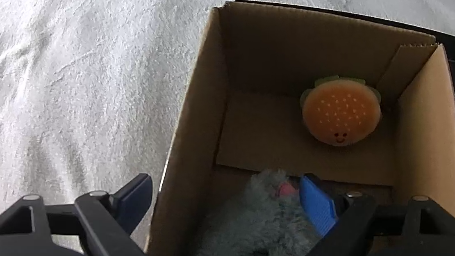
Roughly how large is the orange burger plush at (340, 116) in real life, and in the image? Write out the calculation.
Actual size ≈ 4.6 cm
Edges: (339, 77), (342, 146)
Apparent size = √((342 - 339)² + (146 - 77)²) = 69 px
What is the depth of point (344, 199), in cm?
9.6
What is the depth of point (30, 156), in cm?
24.5
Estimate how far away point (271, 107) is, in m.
0.231
